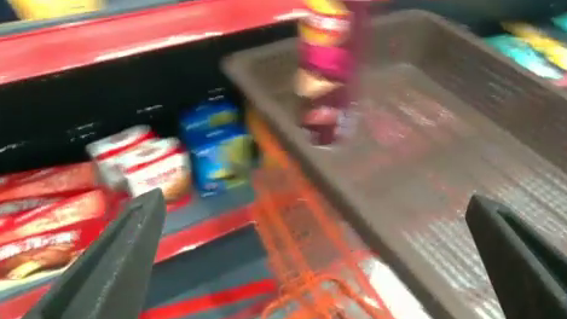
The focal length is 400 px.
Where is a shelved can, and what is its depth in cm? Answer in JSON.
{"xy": [334, 24], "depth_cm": 39.3}
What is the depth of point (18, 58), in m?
0.399
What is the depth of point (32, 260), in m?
0.643
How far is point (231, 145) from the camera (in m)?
0.745
